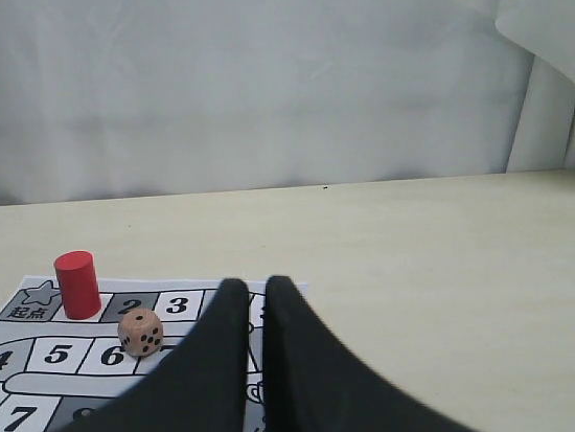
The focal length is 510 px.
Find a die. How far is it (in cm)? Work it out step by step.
Location: (139, 327)
Edge pixels: (140, 309), (140, 356)
Size in pixels = 356 − 309 = 47 px
Real size ≈ 3.8 cm
Distance from the camera = focal length × real size ÷ size in pixels = 510 × 3.8 ÷ 47 = 41.2 cm
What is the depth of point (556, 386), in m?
0.381
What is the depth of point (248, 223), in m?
0.641
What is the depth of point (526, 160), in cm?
74.4
